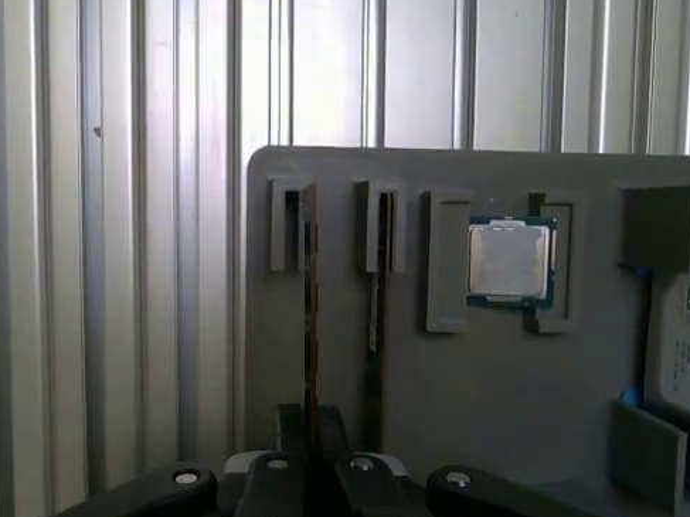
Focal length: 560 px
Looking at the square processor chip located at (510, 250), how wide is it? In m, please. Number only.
0.033
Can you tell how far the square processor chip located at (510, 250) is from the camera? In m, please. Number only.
0.225
